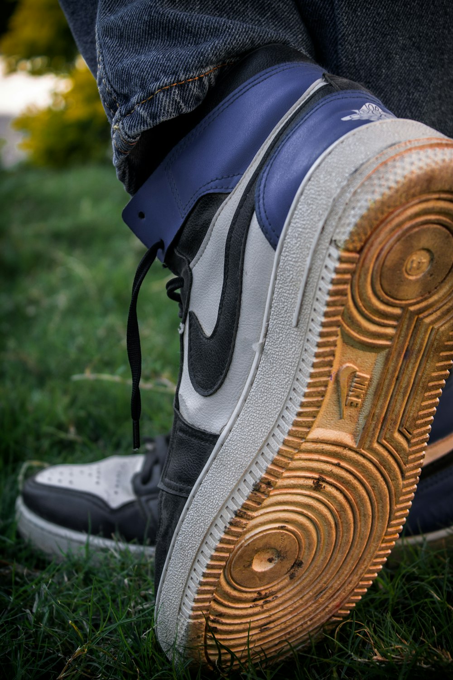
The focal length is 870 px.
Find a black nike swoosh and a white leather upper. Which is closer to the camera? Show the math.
Black nike swoosh: pixel (225, 327), depth ~ 44.1 cm
White leather upper: pixel (97, 478), depth ~ 57.7 cm
Compare the depths: 44.1 < 57.7
Closer to the camera: black nike swoosh
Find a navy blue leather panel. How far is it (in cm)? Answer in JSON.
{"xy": [215, 151], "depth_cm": 44.5}
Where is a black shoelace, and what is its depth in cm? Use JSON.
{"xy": [137, 334], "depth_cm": 48.9}
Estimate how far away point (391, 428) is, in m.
0.414
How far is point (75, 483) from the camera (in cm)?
57.5
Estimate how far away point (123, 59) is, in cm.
44.3
